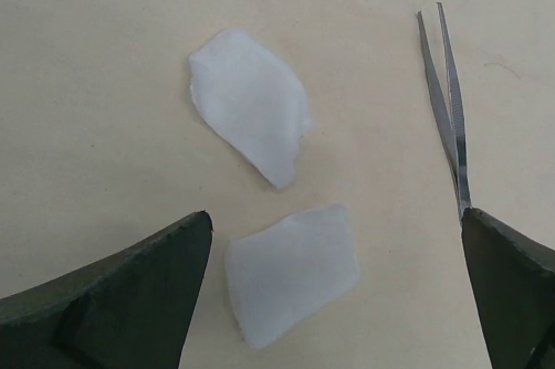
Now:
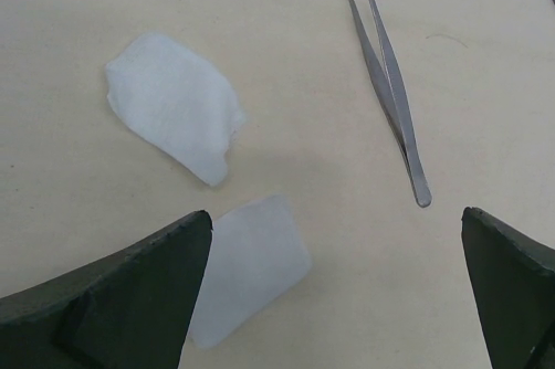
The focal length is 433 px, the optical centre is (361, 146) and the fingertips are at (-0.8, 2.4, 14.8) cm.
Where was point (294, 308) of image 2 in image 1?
[341, 317]
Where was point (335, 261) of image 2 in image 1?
[382, 274]
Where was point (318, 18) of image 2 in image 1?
[389, 33]
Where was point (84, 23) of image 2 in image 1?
[173, 12]
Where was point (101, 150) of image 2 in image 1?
[176, 140]
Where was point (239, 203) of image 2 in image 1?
[300, 208]
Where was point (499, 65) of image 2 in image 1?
[547, 100]
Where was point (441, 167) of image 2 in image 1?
[486, 193]
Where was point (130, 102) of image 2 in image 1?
[208, 95]
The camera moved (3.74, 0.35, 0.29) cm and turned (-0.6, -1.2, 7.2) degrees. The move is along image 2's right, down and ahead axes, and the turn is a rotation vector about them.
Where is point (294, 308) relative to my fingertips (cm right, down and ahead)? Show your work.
Match in image 1: (341, 317)
Lens distortion: small
Without the rotation = (341, 317) rotated by (0.6, 1.2, -7.2) degrees = (371, 312)
Parallax in x = 371 − 294 = 77 px
Pixels from centre = 371 − 361 = 10 px
Depth = (focal length × move right − pixels from centre × move ahead) / parallax = (433 × 3.74 − 10 × 0.29) / 77 = (1619.42 − 2.9) / 77 = 1616.52 / 77 = 21.0 cm
Right of the camera ≈ -3.2 cm
Down from the camera ≈ 8.0 cm
Offset = (right, down, depth) − fingertips = (-3.2, 8.0, 21.0) − (-0.8, 2.4, 14.8) = (-2.4, 5.6, 6.2) cm
Is that point where the fingertips would close? no
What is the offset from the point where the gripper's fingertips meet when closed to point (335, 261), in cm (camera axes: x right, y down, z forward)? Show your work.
Match in image 1: (382, 274)
Lens distortion: small
Without the rotation = (382, 274) rotated by (0.6, 1.2, -7.2) degrees = (407, 265)
Parallax in x = 407 − 335 = 72 px
Pixels from centre = 407 − 361 = 46 px
Depth = (focal length × move right − pixels from centre × move ahead) / parallax = (433 × 3.74 − 46 × 0.29) / 72 = (1619.42 − 13.34) / 72 = 1606.08 / 72 = 22.3 cm
Right of the camera = (x − centre x) × depth / focal length = (335 − 361) × 22.3 / 433 = -1.3 cm
Down from the camera = (y − centre y) × depth / focal length = (261 − 146) × 22.3 / 433 = 5.9 cm
Offset = (right, down, depth) − fingertips = (-1.3, 5.9, 22.3) − (-0.8, 2.4, 14.8) = (-0.5, 3.5, 7.5) cm
Is that point where the fingertips would close? no
